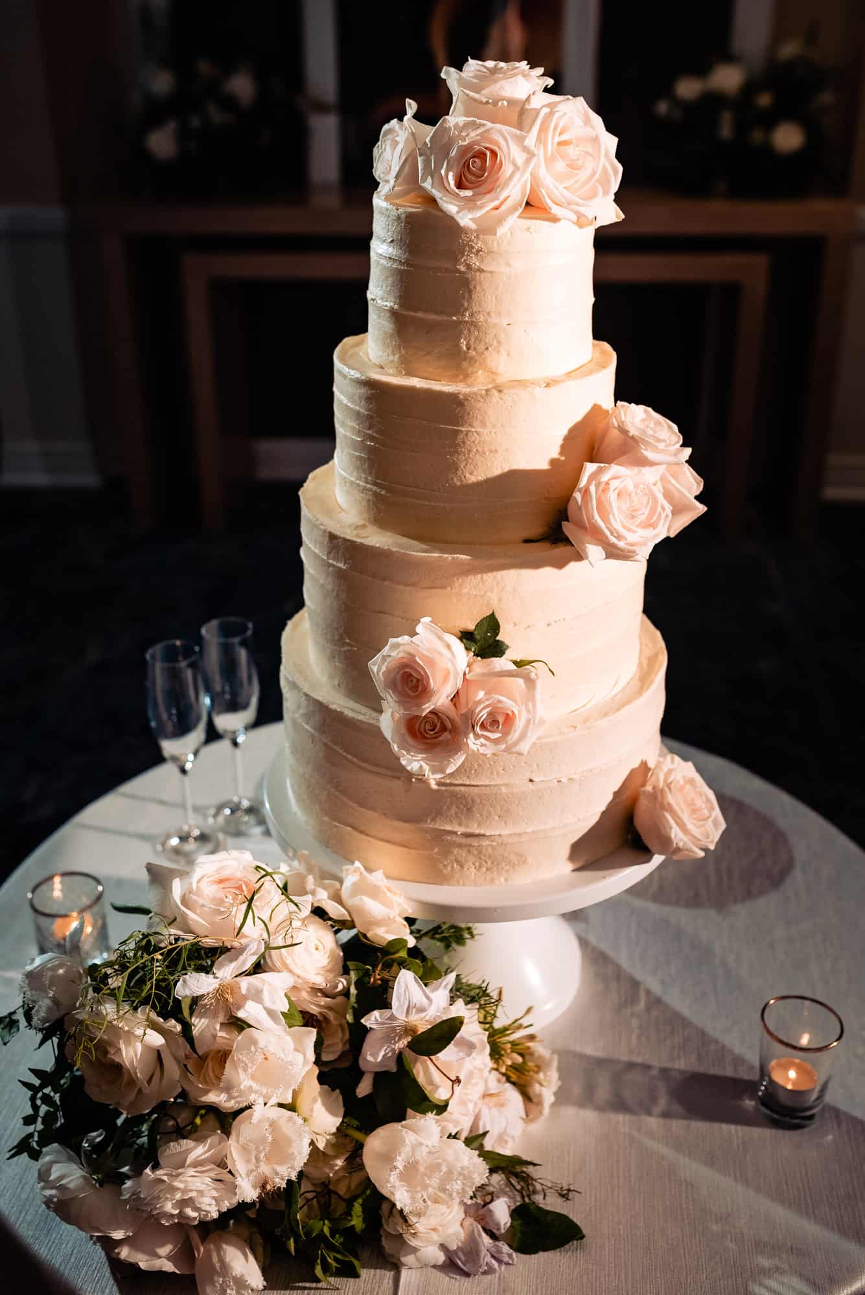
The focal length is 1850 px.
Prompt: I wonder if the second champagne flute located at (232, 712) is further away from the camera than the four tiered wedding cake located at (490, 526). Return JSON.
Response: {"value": true}

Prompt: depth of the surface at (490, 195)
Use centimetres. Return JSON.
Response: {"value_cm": 121.7}

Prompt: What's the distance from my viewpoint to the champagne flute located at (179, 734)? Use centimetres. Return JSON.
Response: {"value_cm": 158.1}

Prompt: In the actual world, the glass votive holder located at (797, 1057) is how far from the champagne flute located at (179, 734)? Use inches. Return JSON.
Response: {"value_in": 22.9}

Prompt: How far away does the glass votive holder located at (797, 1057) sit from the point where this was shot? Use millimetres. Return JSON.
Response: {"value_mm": 1345}

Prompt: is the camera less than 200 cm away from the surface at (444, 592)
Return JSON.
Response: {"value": true}

